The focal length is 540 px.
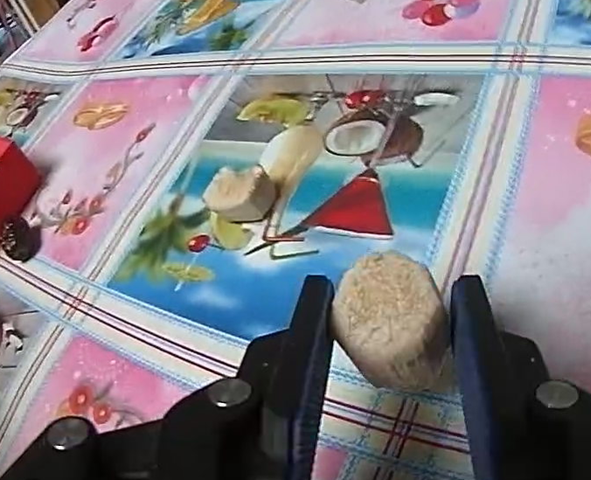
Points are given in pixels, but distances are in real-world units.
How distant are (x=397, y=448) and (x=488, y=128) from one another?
114 mm

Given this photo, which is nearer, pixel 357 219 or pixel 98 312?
pixel 357 219

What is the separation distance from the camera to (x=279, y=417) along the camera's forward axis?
0.07 m

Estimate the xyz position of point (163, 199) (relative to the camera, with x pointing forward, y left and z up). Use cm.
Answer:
(23.0, 5.8, 1.6)

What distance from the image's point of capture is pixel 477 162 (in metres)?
0.17

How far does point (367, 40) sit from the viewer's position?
0.24m

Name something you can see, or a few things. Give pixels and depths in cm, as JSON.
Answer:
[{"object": "pale chunk", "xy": [238, 189], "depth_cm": 19.3}]

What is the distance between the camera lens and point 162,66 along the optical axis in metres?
0.31

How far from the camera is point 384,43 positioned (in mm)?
235

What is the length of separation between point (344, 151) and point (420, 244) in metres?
0.06

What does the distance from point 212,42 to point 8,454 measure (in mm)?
245

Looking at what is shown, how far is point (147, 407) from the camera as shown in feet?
0.55

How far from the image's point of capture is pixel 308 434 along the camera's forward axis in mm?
79

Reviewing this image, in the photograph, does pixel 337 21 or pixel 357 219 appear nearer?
pixel 357 219

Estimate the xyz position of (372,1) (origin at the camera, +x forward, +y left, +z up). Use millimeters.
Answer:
(266, -39, 127)

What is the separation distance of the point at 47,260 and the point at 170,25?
0.637 ft

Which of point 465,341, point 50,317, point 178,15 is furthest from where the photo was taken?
point 178,15

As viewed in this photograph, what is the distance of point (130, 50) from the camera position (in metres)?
0.35
